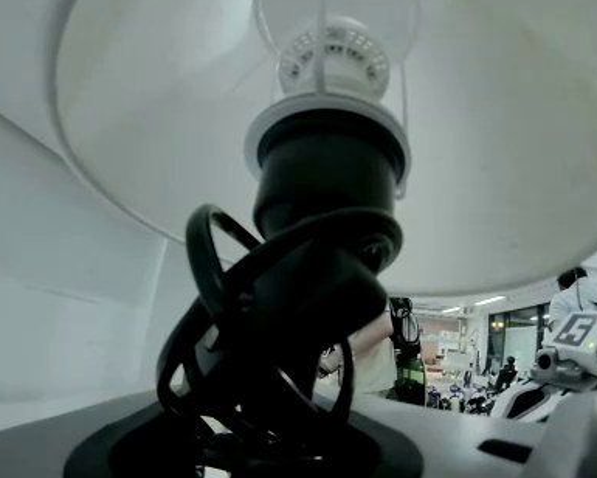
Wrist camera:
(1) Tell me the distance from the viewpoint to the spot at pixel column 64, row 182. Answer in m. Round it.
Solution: The distance between the lens and the spot at pixel column 64, row 182 is 0.29 m.
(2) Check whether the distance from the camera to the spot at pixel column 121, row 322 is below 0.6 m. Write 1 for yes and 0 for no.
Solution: 1
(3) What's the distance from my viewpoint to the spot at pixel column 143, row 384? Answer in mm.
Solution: The spot at pixel column 143, row 384 is at a depth of 409 mm.
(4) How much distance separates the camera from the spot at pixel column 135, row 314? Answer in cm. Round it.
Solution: Seen from the camera, the spot at pixel column 135, row 314 lies at a depth of 44 cm.
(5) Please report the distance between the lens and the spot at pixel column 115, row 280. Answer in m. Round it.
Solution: Seen from the camera, the spot at pixel column 115, row 280 lies at a depth of 0.39 m.
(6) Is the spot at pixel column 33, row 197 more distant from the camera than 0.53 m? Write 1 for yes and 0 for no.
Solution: 0
